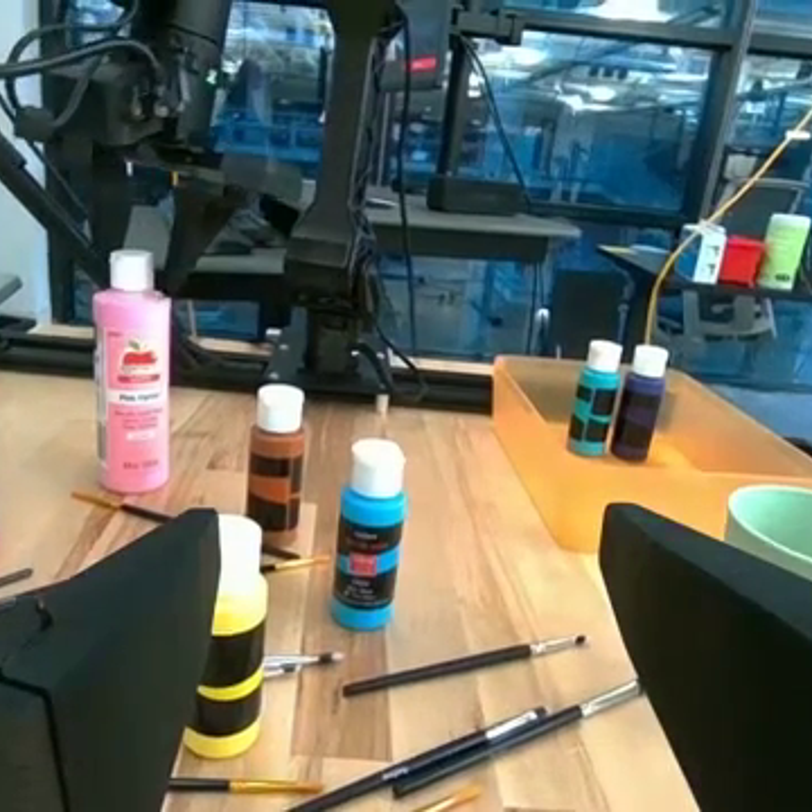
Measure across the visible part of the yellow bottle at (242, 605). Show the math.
Real size ≈ 9.9 cm
Edge pixels: (217, 757), (256, 523)
Size in the image = √((256 - 217)² + (757 - 523)²) = 237 px
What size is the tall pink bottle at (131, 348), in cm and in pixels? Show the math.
Real size ≈ 16.4 cm
Edge pixels: (131, 251), (131, 492)
Size in the image = 492 - 251 = 241 px
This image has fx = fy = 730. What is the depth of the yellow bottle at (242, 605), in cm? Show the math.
Depth = focal length · real size / size in the image = 730 · 9.9 / 237 = 30.5 cm
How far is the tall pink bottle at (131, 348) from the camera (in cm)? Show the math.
Depth = focal length · real size / size in the image = 730 · 16.4 / 241 = 49.7 cm
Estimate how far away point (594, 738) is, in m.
0.332
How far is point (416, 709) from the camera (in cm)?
34.0
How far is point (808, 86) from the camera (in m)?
3.419
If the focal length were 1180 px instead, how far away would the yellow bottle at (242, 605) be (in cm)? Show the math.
Depth = focal length · real size / size in the image = 1180 · 9.9 / 237 = 49.3 cm
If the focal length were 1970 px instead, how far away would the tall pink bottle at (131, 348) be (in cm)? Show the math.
Depth = focal length · real size / size in the image = 1970 · 16.4 / 241 = 134.1 cm
